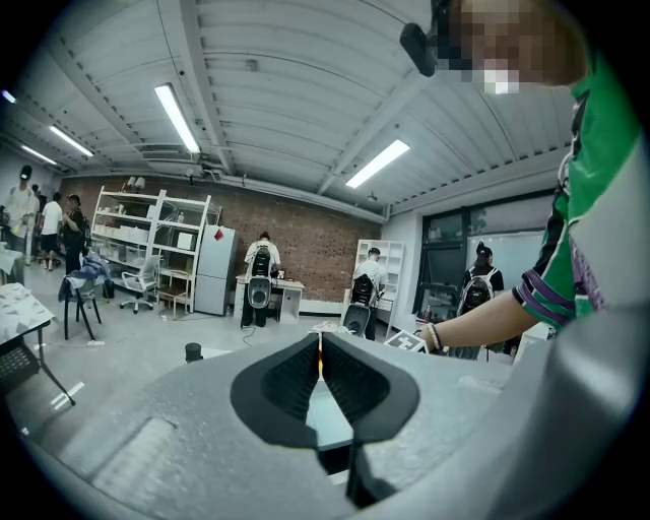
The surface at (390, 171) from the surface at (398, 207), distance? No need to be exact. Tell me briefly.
The distance is about 1.4 m.
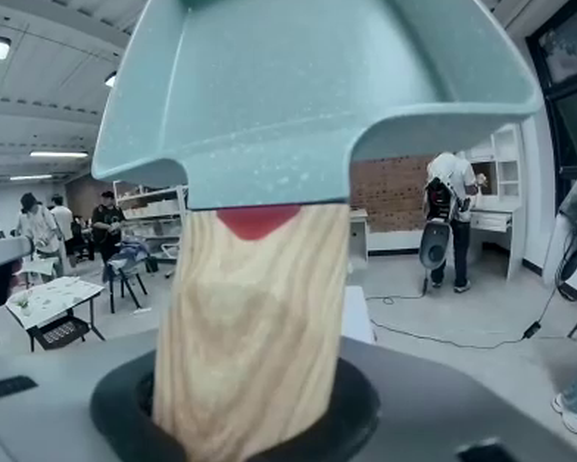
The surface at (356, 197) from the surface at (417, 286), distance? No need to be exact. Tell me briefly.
The distance is about 1.7 m.
